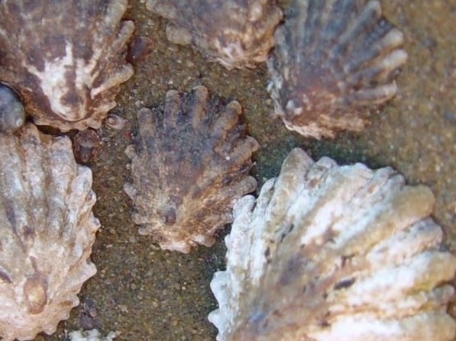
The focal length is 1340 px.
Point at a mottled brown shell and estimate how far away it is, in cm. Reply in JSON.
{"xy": [189, 168], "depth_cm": 16.1}
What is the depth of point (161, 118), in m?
0.16
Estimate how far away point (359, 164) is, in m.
0.15
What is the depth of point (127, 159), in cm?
16.6
